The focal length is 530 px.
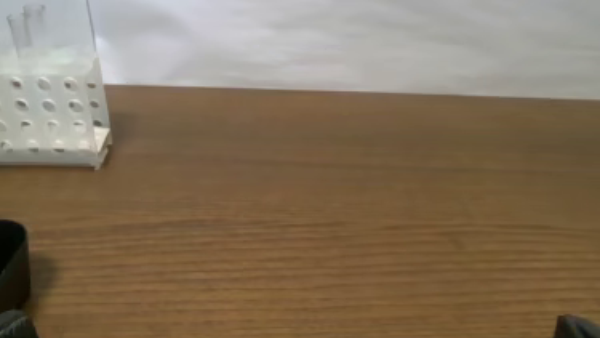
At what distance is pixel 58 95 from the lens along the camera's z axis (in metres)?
0.427

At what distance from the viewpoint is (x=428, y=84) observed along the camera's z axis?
63.5 cm

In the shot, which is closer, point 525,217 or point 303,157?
point 525,217

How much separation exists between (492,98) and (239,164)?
0.334 m

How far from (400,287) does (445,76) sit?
35.5cm

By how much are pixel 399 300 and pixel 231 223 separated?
0.140 meters

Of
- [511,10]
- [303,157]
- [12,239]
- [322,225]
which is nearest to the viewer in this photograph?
[12,239]

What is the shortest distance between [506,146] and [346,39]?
0.213m

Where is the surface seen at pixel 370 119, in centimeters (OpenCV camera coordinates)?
(7.6, -5.3, 57.0)

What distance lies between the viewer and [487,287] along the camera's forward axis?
35.4cm

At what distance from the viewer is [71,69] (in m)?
0.425

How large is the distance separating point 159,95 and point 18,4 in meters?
0.180

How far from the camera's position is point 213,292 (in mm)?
337

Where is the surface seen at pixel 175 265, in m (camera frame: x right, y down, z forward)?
(-0.086, 0.066, 0.357)

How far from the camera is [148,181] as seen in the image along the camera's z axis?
44.5 centimetres

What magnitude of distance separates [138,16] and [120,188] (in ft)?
0.790

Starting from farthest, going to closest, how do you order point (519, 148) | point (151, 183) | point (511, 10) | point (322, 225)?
point (511, 10), point (519, 148), point (151, 183), point (322, 225)

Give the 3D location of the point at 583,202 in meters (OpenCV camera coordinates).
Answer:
(0.242, 0.029, 0.449)

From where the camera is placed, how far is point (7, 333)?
0.088 meters

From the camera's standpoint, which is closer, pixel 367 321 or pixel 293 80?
pixel 367 321

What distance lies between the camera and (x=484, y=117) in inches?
23.10

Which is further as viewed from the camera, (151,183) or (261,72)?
(261,72)

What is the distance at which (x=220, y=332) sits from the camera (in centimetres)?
30.8
